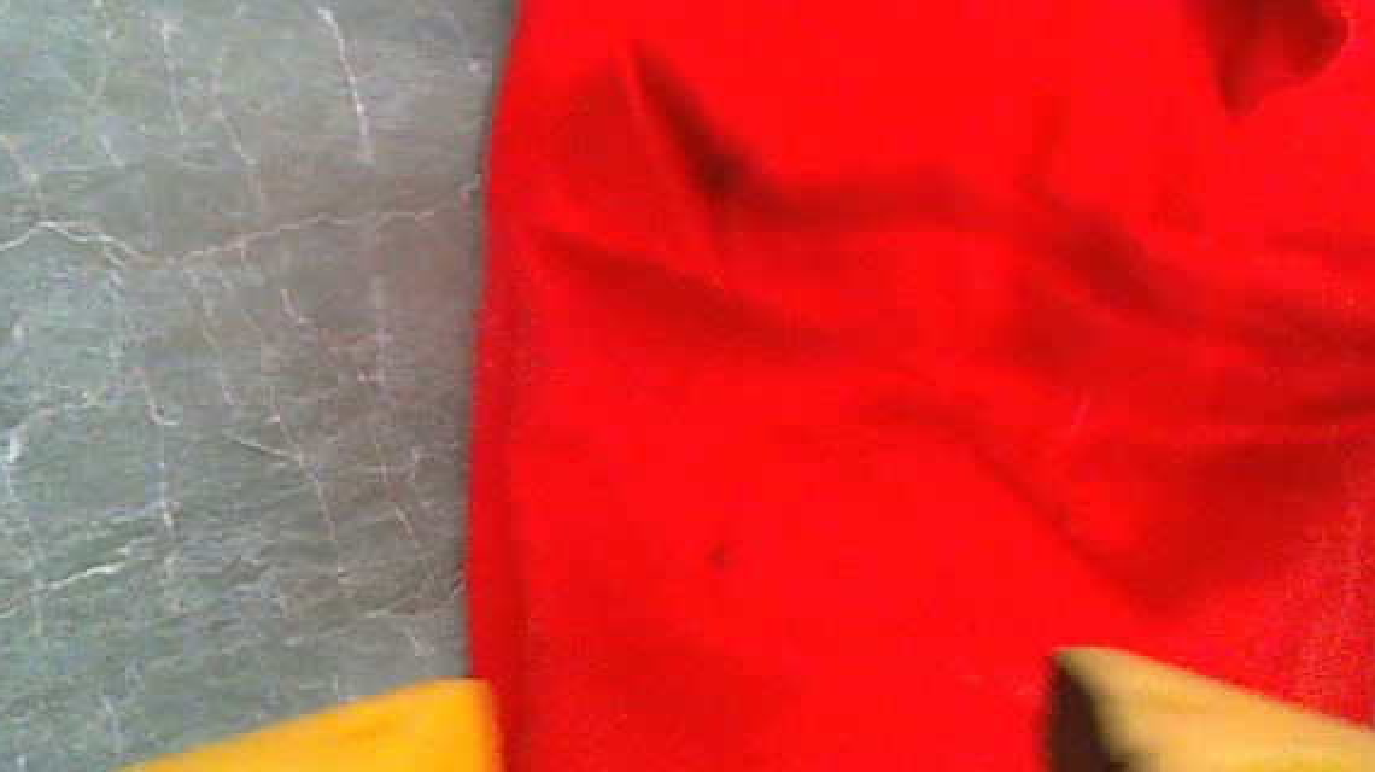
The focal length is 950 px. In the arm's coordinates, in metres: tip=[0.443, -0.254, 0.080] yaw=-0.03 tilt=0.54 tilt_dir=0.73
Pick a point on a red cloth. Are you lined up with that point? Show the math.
Red cloth: pixel (973, 300)
Spot straight below the gripper: (626, 556)
Offset right in the picture ≈ 0.061 m
Offset up in the picture ≈ 0.036 m
Picture right, in the arm's axes = (cos(yaw), sin(yaw)) = (cos(-0.03), sin(-0.03)) = (1.000, -0.030)
Picture up, in the arm's axes = (-sin(yaw), cos(yaw)) = (0.030, 1.000)
Move = offset right × picture right + offset up × picture up = 0.061 × (1.000, -0.030) + 0.036 × (0.030, 1.000) = (0.062, 0.034) m
Goal = tip + move = (0.443, -0.254) + (0.062, 0.034) = (0.505, -0.220) m
Length of the move = √(0.062² + 0.034²) = 0.071 m
Lined up (within 0.02 m)? 0.071 ≥ 0.02, so no
